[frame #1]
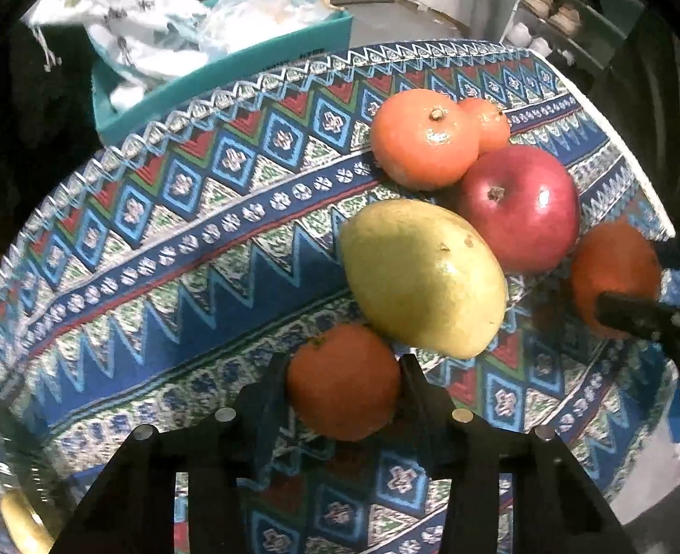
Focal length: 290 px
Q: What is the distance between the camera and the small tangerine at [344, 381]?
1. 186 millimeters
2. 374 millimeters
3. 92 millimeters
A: 3
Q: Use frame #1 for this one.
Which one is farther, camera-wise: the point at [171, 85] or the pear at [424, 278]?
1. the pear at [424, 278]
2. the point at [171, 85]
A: 2
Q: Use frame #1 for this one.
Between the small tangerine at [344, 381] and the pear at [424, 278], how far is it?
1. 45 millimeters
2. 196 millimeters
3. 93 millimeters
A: 1
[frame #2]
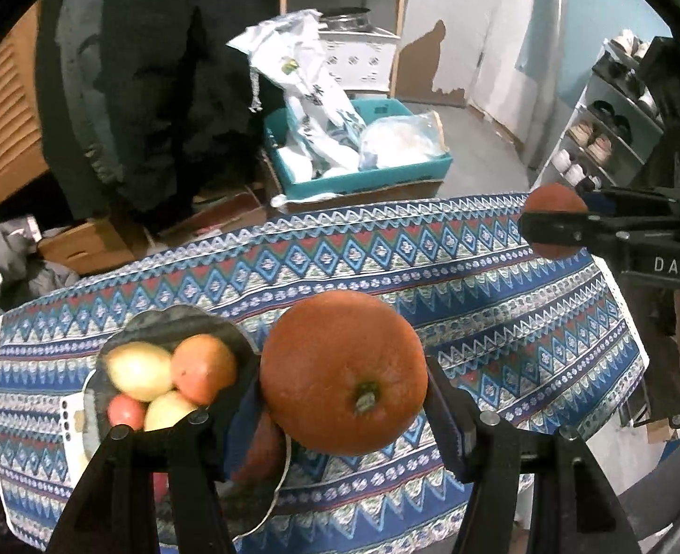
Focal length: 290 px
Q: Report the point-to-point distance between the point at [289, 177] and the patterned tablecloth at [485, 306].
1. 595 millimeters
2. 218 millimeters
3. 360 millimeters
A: 3
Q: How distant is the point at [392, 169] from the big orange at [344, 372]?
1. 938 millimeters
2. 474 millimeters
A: 2
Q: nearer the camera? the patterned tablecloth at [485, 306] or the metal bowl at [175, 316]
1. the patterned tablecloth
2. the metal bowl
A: 2
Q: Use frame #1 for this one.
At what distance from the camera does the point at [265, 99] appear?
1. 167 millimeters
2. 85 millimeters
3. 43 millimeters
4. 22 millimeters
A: 1
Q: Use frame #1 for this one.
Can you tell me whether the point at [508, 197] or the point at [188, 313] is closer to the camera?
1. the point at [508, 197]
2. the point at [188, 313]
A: 1
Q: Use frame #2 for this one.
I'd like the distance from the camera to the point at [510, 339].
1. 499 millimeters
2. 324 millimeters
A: 2
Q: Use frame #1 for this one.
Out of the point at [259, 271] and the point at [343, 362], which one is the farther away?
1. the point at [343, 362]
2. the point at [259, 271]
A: 2
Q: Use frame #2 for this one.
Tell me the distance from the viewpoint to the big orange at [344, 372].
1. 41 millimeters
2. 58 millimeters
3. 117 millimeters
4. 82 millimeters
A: 4
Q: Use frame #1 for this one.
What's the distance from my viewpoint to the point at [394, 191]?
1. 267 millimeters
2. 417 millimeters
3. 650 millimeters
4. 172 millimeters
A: 4
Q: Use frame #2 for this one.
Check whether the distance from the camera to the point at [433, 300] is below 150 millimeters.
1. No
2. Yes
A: 1
